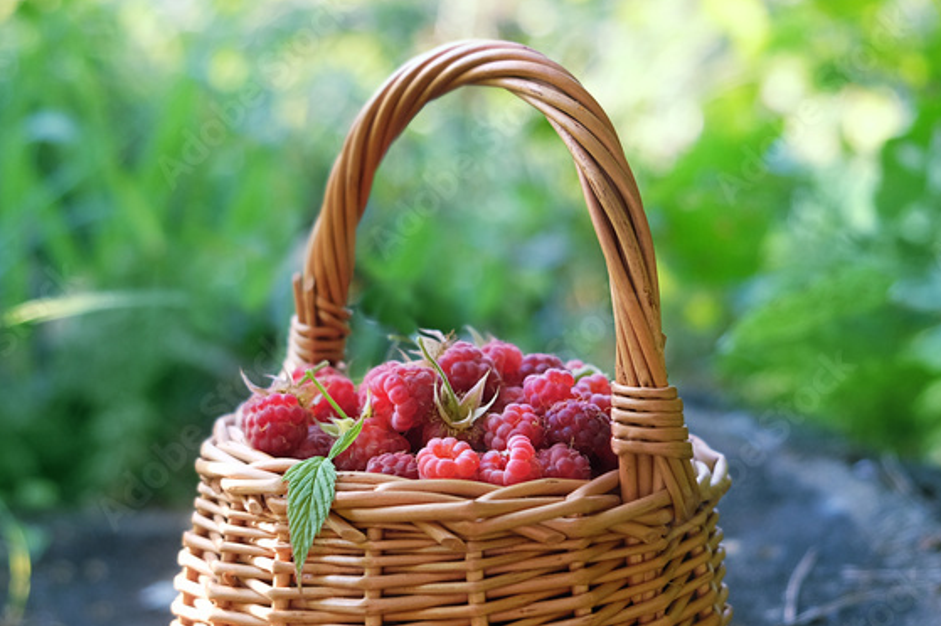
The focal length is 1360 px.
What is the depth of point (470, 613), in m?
0.34
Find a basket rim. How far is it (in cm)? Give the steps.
Pixel: (418, 488)
Edges: (201, 468), (726, 488)
Apparent span = √((726 - 201)² + (488 - 468)²) = 525 px
Actual span ≈ 13.5 cm
Distance = focal length × actual span / apparent span = 1360 × 13.5 / 525 = 35.0 cm
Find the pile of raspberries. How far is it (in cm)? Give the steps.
Pixel: (443, 416)
Edges: (238, 413), (608, 416)
Apparent span = √((608 - 238)² + (416 - 413)²) = 370 px
Actual span ≈ 10.3 cm
Distance = focal length × actual span / apparent span = 1360 × 10.3 / 370 = 37.9 cm
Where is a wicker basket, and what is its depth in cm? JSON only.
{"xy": [462, 581], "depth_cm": 34.0}
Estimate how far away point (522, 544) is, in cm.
34.1
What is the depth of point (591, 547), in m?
0.35
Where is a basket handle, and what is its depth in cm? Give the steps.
Pixel: (611, 222)
Edges: (372, 98), (696, 505)
Apparent span = √((696 - 372)² + (505 - 98)²) = 520 px
Actual span ≈ 13.3 cm
Distance = focal length × actual span / apparent span = 1360 × 13.3 / 520 = 34.8 cm
